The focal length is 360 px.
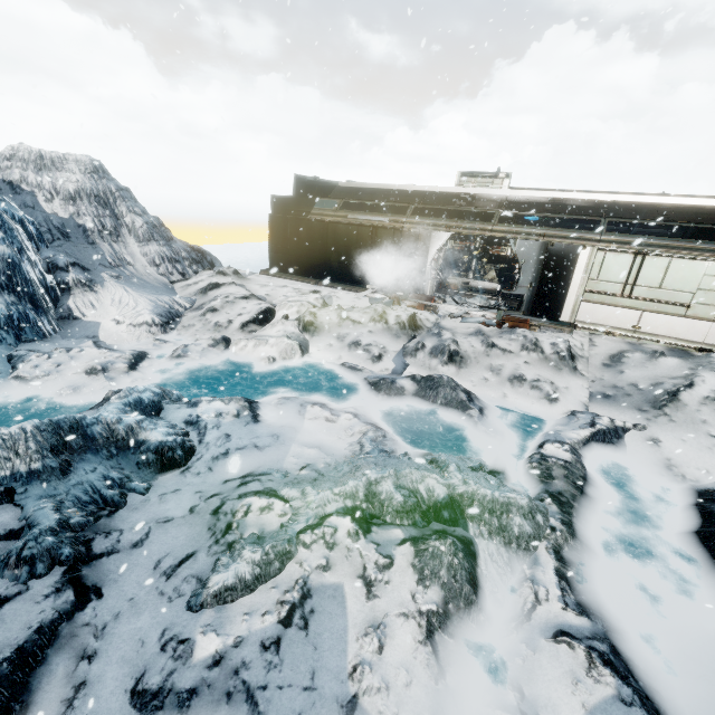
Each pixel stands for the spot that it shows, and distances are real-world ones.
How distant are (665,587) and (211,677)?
20.0 ft

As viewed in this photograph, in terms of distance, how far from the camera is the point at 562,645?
13.3ft

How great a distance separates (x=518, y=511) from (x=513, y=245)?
387 inches

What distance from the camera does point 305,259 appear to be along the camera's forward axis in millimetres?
17766

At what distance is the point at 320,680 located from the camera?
11.7 feet

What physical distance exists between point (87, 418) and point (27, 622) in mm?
3097

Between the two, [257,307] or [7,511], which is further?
[257,307]

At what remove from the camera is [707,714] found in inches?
148

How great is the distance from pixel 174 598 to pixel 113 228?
16075 mm

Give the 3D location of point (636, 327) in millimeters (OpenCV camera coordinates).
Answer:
(9490, -1008, 12172)

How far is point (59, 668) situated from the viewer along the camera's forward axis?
11.6ft

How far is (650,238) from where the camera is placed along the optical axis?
11773 mm

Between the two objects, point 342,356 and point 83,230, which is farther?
point 83,230

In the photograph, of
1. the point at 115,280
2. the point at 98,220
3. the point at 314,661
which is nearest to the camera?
the point at 314,661

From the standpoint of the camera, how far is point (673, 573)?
17.6 ft

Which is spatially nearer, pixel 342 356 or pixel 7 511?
pixel 7 511

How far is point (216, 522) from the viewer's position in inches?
200

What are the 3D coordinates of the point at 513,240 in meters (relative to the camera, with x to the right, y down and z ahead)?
(5.40, -4.05, 12.39)

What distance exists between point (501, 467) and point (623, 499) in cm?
225

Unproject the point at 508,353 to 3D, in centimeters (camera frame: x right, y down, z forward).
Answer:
(455, -12, 1075)

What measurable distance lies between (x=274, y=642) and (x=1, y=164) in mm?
20133

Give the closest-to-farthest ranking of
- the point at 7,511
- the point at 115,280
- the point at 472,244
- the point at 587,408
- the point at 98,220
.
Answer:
the point at 7,511 < the point at 587,408 < the point at 115,280 < the point at 98,220 < the point at 472,244

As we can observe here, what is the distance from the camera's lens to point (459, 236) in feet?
71.8
